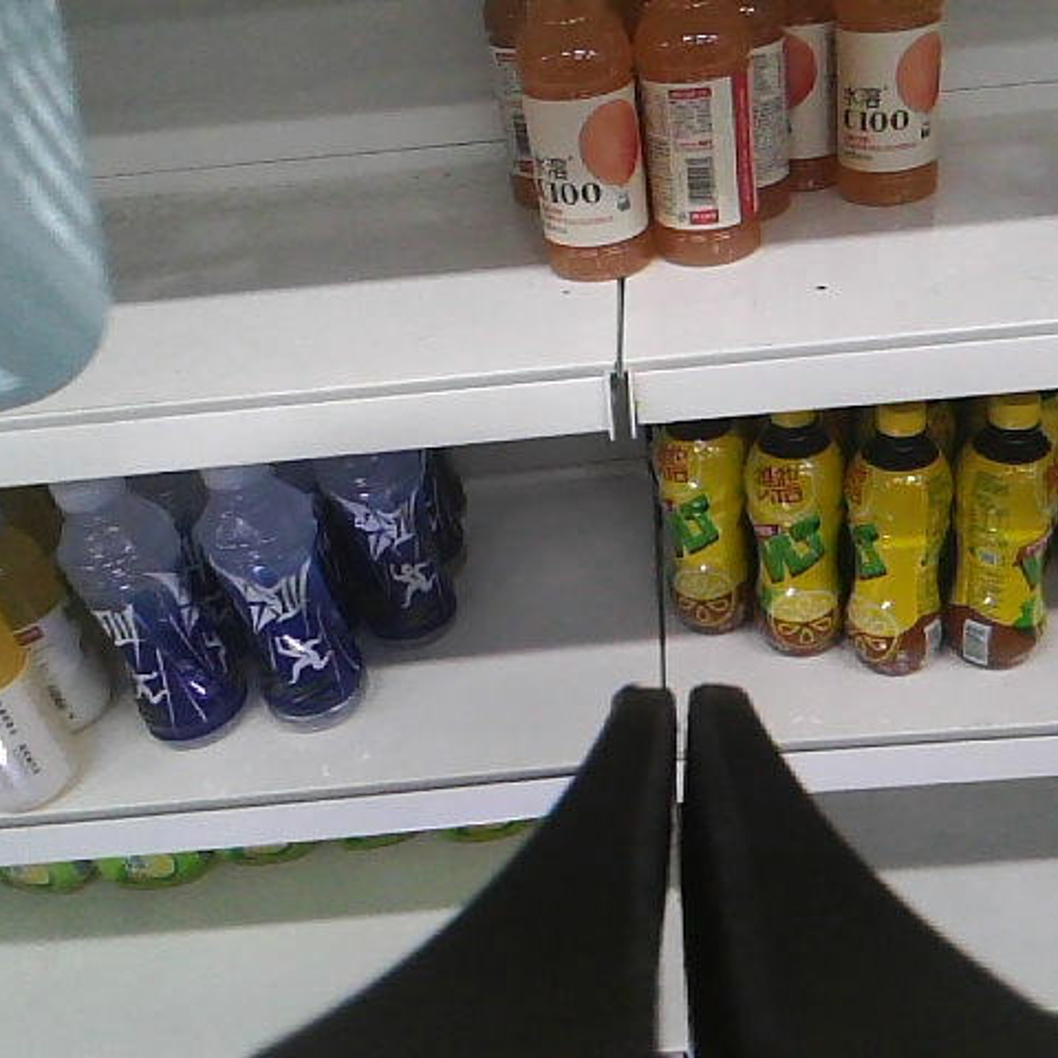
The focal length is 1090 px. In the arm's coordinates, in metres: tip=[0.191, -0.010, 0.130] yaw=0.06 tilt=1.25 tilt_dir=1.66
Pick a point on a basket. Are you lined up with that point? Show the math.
Basket: at (34, 221)
Going straight down, the gripper lands: below the image
Offset right in the image ≈ -0.116 m
Offset up in the image ≈ 0.108 m
Image right, in the arm's axes = (cos(yaw), sin(yaw)) = (cos(0.06), sin(0.06)) = (0.998, 0.060)
Image up, in the arm's axes = (-sin(yaw), cos(yaw)) = (-0.060, 0.998)
Move = offset right × image right + offset up × image up = -0.116 × (0.998, 0.060) + 0.108 × (-0.060, 0.998) = (-0.122, 0.101) m
Target = tip + move = (0.191, -0.010) + (-0.122, 0.101) = (0.069, 0.091) m
Distance to move = √((-0.122)² + 0.101²) = 0.158 m
Lined up (within 0.02 m)? 0.158 ≥ 0.02, so no
